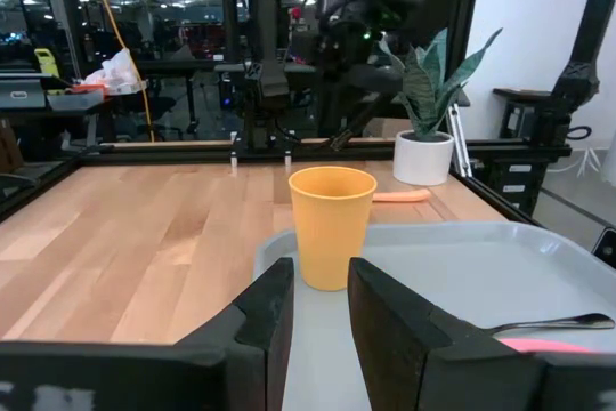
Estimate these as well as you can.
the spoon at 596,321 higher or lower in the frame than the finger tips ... lower
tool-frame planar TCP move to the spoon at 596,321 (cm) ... 28 to the right and 16 down
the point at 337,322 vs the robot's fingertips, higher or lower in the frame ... lower
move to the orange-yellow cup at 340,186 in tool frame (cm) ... 5 to the right, 6 down and 28 forward
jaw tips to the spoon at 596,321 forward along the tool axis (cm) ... 19
